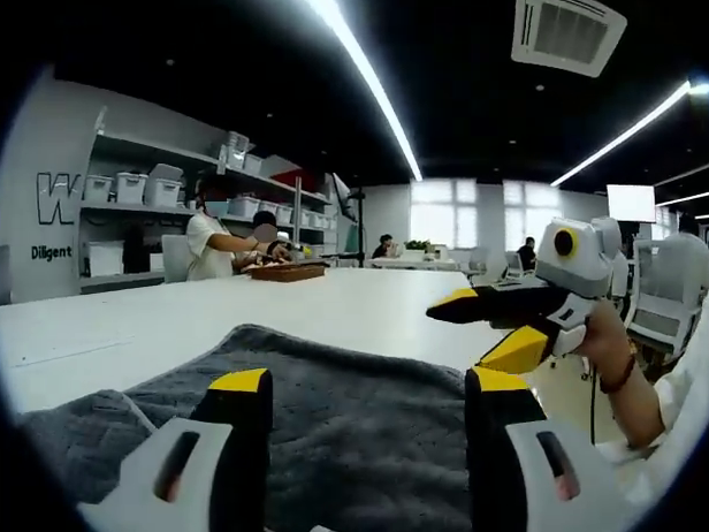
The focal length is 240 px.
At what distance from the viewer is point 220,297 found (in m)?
0.676

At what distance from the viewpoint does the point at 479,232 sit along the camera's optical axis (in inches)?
199.18

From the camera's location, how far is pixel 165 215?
6.505 feet

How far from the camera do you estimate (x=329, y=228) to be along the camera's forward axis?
457.1 cm

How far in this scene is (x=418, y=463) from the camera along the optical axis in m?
0.124

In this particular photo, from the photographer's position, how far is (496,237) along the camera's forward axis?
490.0cm

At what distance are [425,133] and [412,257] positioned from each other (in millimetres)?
2091

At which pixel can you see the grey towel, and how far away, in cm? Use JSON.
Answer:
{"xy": [360, 409], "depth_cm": 19.7}

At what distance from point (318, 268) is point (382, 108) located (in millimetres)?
2215

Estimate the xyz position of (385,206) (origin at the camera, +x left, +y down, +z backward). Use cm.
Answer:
(-73.5, -144.0, -577.7)

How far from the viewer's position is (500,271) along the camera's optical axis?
4856 millimetres

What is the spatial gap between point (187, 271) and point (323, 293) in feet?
4.069

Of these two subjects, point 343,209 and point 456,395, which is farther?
point 343,209

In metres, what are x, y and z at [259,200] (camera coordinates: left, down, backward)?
(1.208, -0.819, -2.854)

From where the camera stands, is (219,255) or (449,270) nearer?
(219,255)

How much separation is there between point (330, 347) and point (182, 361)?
0.212 metres

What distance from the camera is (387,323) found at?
0.489 metres

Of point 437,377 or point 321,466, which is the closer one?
point 321,466
